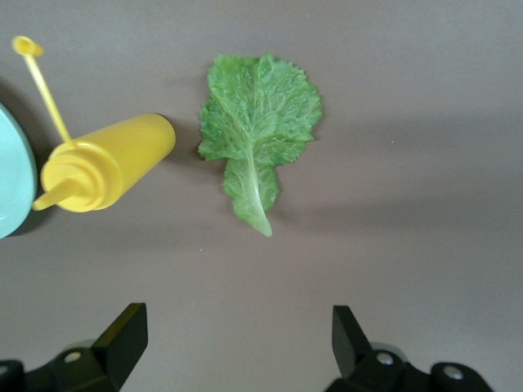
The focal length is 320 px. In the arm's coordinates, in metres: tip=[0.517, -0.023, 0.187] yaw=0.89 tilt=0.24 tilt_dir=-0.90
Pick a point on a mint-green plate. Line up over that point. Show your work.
Mint-green plate: at (11, 175)
Going straight down, the gripper lands at: (259, 203)
Gap right in the picture: about -0.278 m
Gap up in the picture: about 0.016 m
Picture right, in the arm's axes = (cos(yaw), sin(yaw)) = (cos(0.89), sin(0.89)) = (0.629, 0.777)
Picture up, in the arm's axes = (-sin(yaw), cos(yaw)) = (-0.777, 0.629)
Move = gap right * picture right + gap up * picture up = -0.278 * (0.629, 0.777) + 0.016 * (-0.777, 0.629) = (-0.187, -0.206) m
Goal = tip + move = (0.517, -0.023) + (-0.187, -0.206) = (0.330, -0.229) m
Distance to move = sqrt((-0.187)^2 + (-0.206)^2) = 0.278 m
Lined up to begin with (within 0.02 m)? 0.278 >= 0.02, so no
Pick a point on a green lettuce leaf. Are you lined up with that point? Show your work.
Green lettuce leaf: at (257, 123)
Going straight down, the gripper lands at: (259, 203)
Gap right in the picture: about -0.001 m
Gap up in the picture: about 0.075 m
Picture right, in the arm's axes = (cos(yaw), sin(yaw)) = (cos(0.89), sin(0.89)) = (0.629, 0.777)
Picture up, in the arm's axes = (-sin(yaw), cos(yaw)) = (-0.777, 0.629)
Move = gap right * picture right + gap up * picture up = -0.001 * (0.629, 0.777) + 0.075 * (-0.777, 0.629) = (-0.059, 0.046) m
Goal = tip + move = (0.517, -0.023) + (-0.059, 0.046) = (0.458, 0.023) m
Distance to move = sqrt((-0.059)^2 + 0.046^2) = 0.075 m
Lined up (within 0.02 m)? 0.075 >= 0.02, so no
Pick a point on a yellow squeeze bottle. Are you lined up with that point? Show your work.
Yellow squeeze bottle: at (106, 167)
Going straight down, the gripper lands at: (259, 203)
Gap right in the picture: about -0.089 m
Gap up in the picture: about 0.063 m
Picture right, in the arm's axes = (cos(yaw), sin(yaw)) = (cos(0.89), sin(0.89)) = (0.629, 0.777)
Picture up, in the arm's axes = (-sin(yaw), cos(yaw)) = (-0.777, 0.629)
Move = gap right * picture right + gap up * picture up = -0.089 * (0.629, 0.777) + 0.063 * (-0.777, 0.629) = (-0.105, -0.030) m
Goal = tip + move = (0.517, -0.023) + (-0.105, -0.030) = (0.412, -0.053) m
Distance to move = sqrt((-0.105)^2 + (-0.030)^2) = 0.109 m
Lined up (within 0.02 m)? 0.109 >= 0.02, so no
